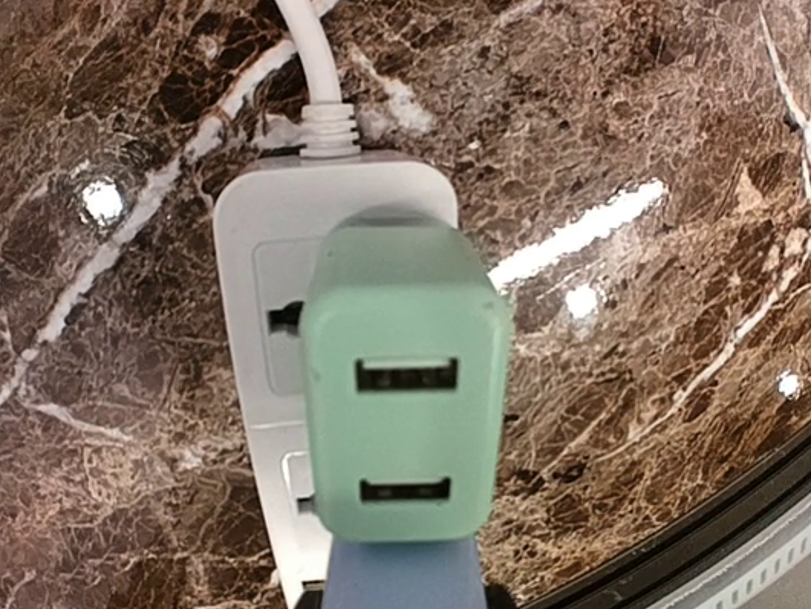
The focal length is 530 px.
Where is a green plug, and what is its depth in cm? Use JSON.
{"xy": [404, 320], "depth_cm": 6.1}
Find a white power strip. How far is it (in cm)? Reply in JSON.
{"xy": [276, 213], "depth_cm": 9.7}
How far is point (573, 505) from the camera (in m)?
0.182
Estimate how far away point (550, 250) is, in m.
0.141
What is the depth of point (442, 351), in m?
0.062
